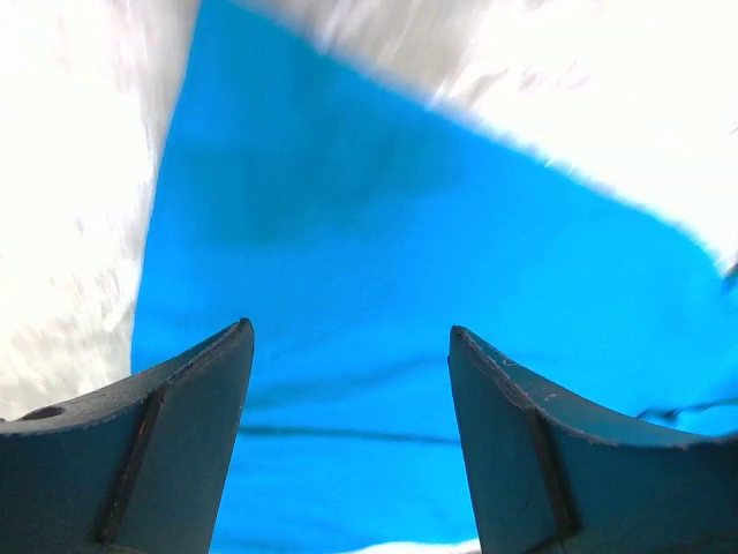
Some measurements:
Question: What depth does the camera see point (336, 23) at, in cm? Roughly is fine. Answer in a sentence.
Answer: Along the camera's viewing axis, point (336, 23) is 16 cm out.

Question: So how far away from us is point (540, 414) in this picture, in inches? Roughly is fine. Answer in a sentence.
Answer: Relative to the camera, point (540, 414) sits at a depth of 3 in.

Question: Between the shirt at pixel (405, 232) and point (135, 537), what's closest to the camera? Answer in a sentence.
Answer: The nearer to the camera, of the shirt at pixel (405, 232) and point (135, 537), is point (135, 537).

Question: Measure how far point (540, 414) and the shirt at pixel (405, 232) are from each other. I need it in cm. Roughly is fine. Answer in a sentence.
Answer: The 3D distance between point (540, 414) and the shirt at pixel (405, 232) comes to 15 cm.

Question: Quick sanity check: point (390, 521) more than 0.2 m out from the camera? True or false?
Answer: true

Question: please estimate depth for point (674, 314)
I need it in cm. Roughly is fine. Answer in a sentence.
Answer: The depth of point (674, 314) is 32 cm.

